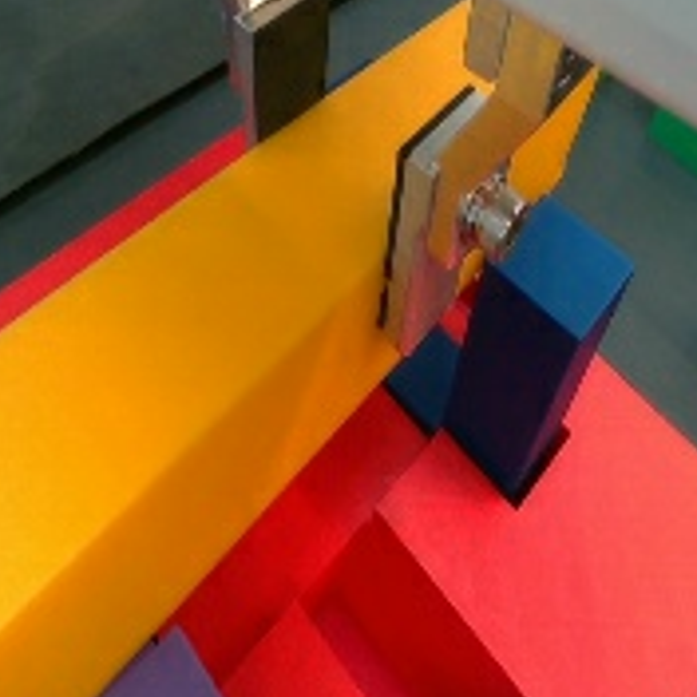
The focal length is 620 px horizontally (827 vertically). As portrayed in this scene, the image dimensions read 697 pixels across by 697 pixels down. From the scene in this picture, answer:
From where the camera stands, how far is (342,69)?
1.292ft

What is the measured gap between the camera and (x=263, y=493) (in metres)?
0.129

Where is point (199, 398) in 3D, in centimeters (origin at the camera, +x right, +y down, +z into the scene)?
(-2.5, 0.6, 10.3)

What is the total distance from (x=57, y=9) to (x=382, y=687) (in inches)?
11.45

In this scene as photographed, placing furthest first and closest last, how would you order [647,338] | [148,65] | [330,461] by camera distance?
[148,65] → [647,338] → [330,461]

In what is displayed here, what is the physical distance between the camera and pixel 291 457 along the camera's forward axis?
0.436 feet

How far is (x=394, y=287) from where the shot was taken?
4.98 inches

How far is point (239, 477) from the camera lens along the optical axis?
117 millimetres

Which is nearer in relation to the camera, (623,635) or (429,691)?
(623,635)

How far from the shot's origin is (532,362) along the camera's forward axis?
171mm

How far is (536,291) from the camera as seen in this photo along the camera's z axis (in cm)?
16.3

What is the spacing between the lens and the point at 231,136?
26.8cm

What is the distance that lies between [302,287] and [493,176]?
0.038 metres

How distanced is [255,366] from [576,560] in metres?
0.133

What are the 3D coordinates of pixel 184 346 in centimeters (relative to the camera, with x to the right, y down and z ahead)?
(-2.9, 0.0, 10.8)

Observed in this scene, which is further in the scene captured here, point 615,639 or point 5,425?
point 615,639

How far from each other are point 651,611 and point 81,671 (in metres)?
0.166

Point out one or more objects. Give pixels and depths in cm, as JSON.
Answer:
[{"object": "red board", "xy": [659, 552], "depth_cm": 20.2}]
